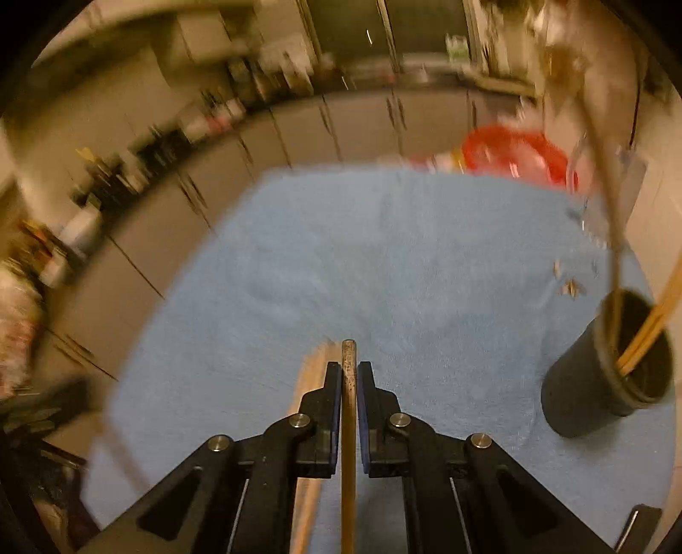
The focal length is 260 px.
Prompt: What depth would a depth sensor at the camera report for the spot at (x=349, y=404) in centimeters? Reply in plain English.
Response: The z-distance from the camera to the spot at (x=349, y=404) is 10.4 centimetres.

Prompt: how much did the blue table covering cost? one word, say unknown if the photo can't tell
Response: Unknown

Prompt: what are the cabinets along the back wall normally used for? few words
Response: storing kitchen items

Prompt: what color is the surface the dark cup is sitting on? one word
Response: Blue

